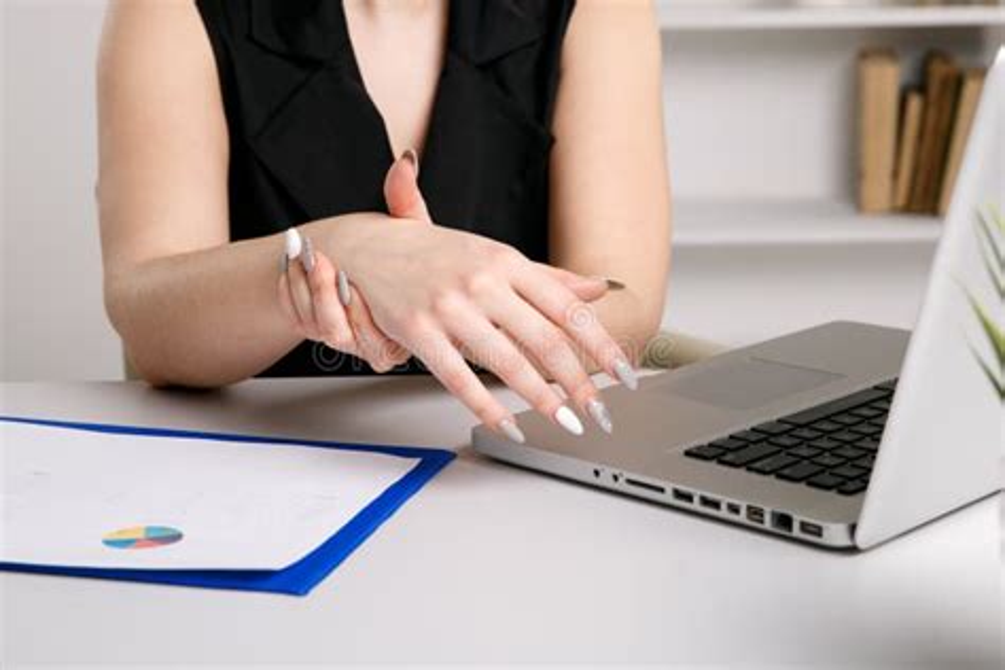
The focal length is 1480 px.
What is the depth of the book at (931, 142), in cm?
281.4
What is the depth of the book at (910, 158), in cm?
284.4
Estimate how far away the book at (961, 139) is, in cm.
277.9
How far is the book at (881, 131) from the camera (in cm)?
285.7
